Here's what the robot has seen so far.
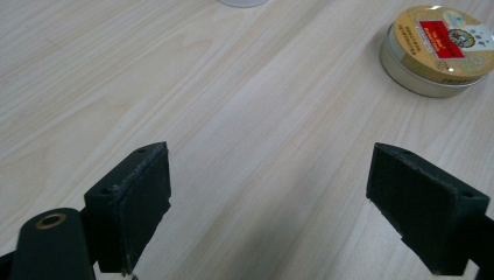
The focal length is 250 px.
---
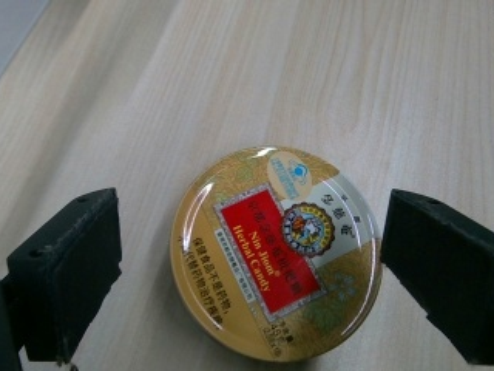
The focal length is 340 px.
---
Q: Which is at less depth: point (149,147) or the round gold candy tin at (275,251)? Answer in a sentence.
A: Looking at point (149,147) and the round gold candy tin at (275,251), what sits nearer the lens is the round gold candy tin at (275,251).
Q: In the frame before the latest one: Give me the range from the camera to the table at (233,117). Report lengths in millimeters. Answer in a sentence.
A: The table at (233,117) appears at a camera distance of 167 mm.
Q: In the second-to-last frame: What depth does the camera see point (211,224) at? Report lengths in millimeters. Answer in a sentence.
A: The camera sees point (211,224) at a depth of 137 mm.
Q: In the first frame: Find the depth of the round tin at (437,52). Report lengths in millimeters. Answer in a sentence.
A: Along the camera's viewing axis, the round tin at (437,52) is 167 mm out.
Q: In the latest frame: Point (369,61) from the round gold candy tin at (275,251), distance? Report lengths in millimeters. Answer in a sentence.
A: As the crow flies, point (369,61) to the round gold candy tin at (275,251) is 117 mm.
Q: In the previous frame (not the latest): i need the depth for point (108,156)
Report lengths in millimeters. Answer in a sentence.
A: Along the camera's viewing axis, point (108,156) is 153 mm out.
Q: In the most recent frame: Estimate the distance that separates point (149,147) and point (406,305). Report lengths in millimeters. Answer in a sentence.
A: The direct distance between point (149,147) and point (406,305) works out to 121 mm.
